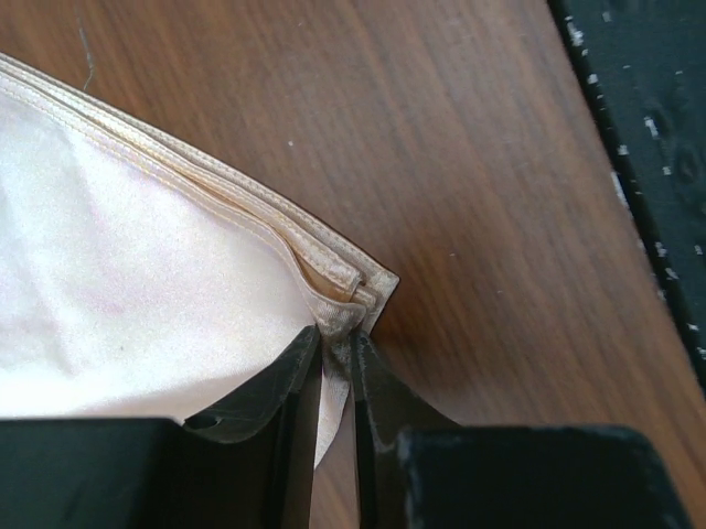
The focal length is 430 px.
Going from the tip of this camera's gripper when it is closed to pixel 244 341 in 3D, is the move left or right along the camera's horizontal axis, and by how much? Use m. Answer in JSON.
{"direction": "left", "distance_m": 0.036}

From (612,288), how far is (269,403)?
0.11m

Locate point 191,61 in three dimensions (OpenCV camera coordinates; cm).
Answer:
(-6.0, -7.4, 15.2)

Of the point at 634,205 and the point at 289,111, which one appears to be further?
the point at 289,111

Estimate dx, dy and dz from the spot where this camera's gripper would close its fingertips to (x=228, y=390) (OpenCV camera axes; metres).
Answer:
(-0.044, 0.024, 0.022)

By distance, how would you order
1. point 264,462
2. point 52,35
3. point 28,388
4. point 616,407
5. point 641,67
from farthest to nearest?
1. point 28,388
2. point 52,35
3. point 616,407
4. point 641,67
5. point 264,462

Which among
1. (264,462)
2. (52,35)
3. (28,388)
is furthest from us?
(28,388)

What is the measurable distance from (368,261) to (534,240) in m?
0.05

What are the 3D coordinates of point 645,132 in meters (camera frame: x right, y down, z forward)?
(0.081, -0.039, 0.121)

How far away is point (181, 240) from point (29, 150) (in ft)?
0.25

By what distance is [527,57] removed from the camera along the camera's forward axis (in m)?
0.13

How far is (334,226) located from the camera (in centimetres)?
15.0

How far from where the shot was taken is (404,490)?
1.22 inches

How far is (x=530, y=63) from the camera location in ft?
0.41

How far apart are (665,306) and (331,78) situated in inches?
5.02

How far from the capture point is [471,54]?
13.0cm

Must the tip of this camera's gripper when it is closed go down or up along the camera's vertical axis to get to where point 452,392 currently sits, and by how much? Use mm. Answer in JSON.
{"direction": "down", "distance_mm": 20}

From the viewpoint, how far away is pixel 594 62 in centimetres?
12.1

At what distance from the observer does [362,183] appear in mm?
145

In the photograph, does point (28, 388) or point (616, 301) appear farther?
point (28, 388)

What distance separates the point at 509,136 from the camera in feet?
0.43

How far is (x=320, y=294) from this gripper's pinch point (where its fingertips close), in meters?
0.02

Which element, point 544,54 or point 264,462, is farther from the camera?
point 544,54

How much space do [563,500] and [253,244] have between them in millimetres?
139

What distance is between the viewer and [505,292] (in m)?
0.14

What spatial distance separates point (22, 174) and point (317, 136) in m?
0.13

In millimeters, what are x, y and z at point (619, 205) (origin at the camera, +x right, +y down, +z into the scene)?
(78, -19, 128)
